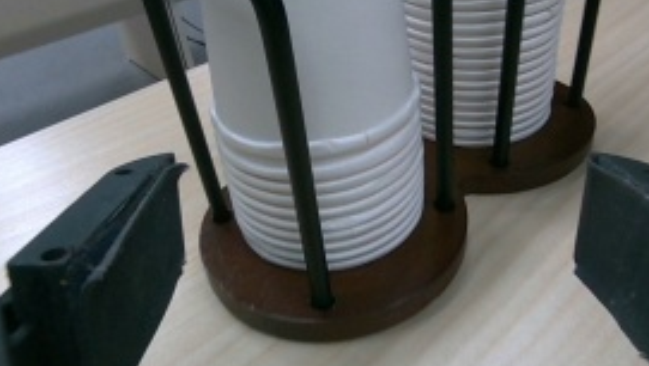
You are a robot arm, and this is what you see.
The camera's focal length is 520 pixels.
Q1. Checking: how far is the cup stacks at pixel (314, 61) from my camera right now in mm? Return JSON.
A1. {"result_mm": 143}

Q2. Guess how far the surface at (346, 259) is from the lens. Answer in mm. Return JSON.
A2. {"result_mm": 182}

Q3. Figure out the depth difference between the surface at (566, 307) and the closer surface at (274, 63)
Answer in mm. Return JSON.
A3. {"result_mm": 57}

